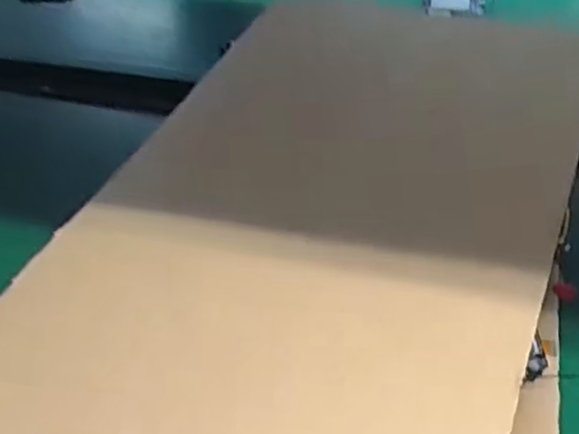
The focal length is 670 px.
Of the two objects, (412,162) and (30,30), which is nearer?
(412,162)

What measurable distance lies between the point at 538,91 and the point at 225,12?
15.08 inches

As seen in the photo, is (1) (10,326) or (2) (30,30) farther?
(2) (30,30)

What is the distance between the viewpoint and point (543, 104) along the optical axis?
469 mm

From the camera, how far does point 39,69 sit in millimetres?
679

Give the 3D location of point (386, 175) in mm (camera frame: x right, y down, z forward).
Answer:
(67, -28, 458)

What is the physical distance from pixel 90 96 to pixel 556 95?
0.433m

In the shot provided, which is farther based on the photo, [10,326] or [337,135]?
[337,135]

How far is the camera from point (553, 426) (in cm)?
35.9

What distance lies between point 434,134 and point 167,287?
0.214 m

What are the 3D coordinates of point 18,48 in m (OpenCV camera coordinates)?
(-0.267, -0.166, 0.696)

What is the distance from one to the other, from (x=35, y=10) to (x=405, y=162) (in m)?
0.475

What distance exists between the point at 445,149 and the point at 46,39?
1.473 ft

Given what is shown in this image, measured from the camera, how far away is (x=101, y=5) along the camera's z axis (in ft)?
2.491

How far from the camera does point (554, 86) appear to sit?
0.474 meters

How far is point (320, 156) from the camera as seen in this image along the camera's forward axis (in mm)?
467

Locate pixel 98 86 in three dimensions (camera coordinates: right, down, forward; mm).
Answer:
(-185, -127, 678)

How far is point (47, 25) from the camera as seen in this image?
72.1cm

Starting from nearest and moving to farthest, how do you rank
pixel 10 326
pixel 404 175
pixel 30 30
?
pixel 10 326
pixel 404 175
pixel 30 30

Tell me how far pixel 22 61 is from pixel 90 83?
70 millimetres

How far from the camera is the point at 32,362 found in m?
0.380

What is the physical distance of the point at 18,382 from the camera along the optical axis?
377 millimetres

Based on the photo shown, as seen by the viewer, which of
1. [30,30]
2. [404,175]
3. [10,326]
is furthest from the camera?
[30,30]
